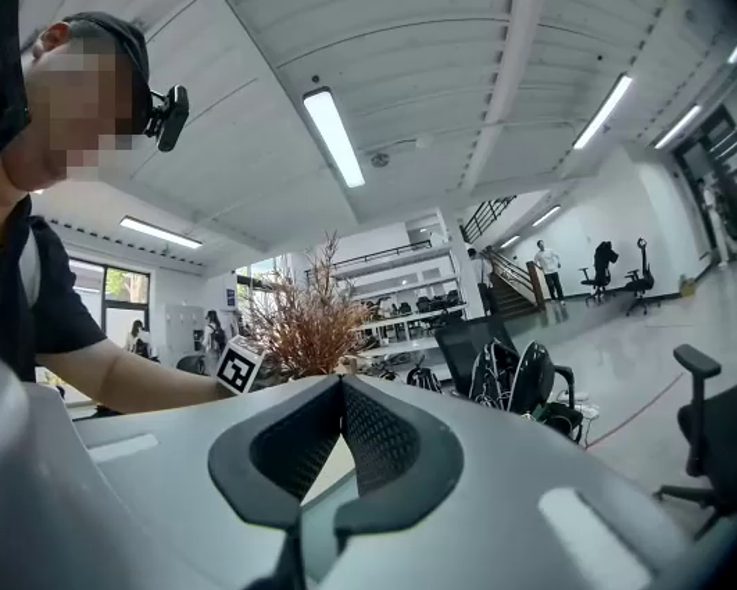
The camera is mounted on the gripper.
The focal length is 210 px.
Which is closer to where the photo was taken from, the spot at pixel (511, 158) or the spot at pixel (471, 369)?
Between the spot at pixel (511, 158) and the spot at pixel (471, 369), the one closer to the camera is the spot at pixel (471, 369).
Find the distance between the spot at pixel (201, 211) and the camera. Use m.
From the lens, the spot at pixel (201, 211) is about 2.21 m away.
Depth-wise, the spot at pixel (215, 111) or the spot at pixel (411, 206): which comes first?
Comparing how far the spot at pixel (215, 111) and the spot at pixel (411, 206) are from the camera, the nearer is the spot at pixel (215, 111).
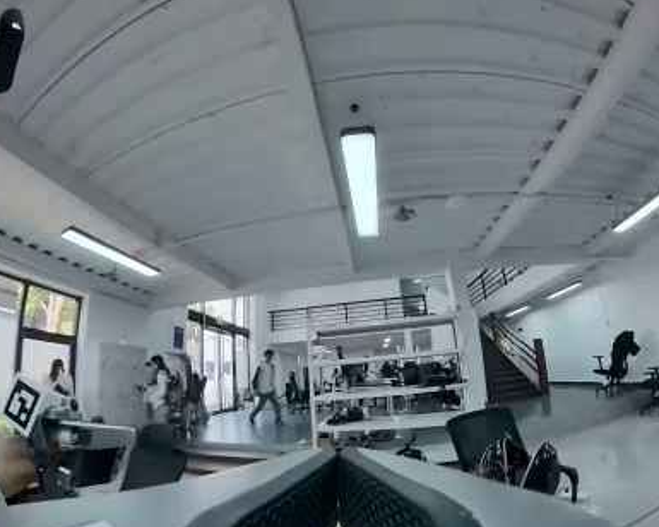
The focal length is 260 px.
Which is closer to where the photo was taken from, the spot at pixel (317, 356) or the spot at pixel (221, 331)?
Between the spot at pixel (317, 356) and the spot at pixel (221, 331), the one closer to the camera is the spot at pixel (317, 356).
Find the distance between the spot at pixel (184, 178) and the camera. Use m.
From the lens, the spot at pixel (184, 178) is about 2.05 m away.
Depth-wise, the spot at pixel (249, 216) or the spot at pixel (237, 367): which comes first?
Comparing how far the spot at pixel (249, 216) and the spot at pixel (237, 367) are from the camera, the nearer is the spot at pixel (249, 216).
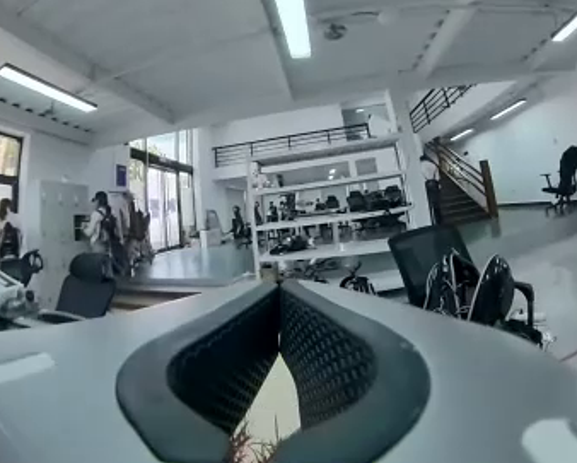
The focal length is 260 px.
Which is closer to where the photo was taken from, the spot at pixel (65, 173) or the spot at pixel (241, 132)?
Between the spot at pixel (65, 173) and the spot at pixel (241, 132), the one closer to the camera is the spot at pixel (65, 173).
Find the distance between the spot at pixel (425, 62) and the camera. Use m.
From the lens, the spot at pixel (425, 62) is about 2.64 m away.
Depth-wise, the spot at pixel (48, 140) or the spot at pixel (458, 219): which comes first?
Comparing how far the spot at pixel (48, 140) and the spot at pixel (458, 219) are from the camera, the nearer is the spot at pixel (48, 140).
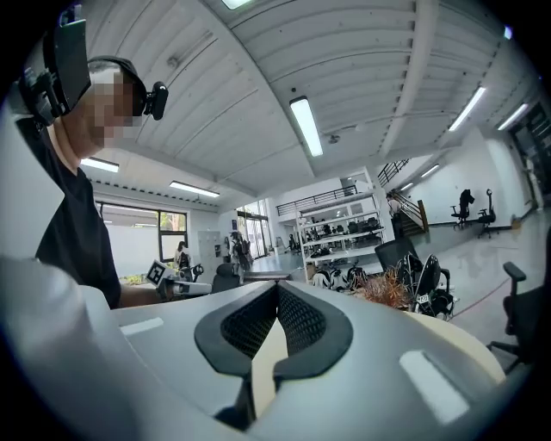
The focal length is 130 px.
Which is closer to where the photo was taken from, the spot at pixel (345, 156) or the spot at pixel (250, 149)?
Between the spot at pixel (345, 156) and the spot at pixel (250, 149), the one closer to the camera is the spot at pixel (250, 149).
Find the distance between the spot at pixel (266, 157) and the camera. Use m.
From the lens, the spot at pixel (266, 157) is about 2.51 m away.
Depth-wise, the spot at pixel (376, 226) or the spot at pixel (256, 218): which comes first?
Comparing how far the spot at pixel (376, 226) and the spot at pixel (256, 218) are from the camera, the nearer is the spot at pixel (376, 226).
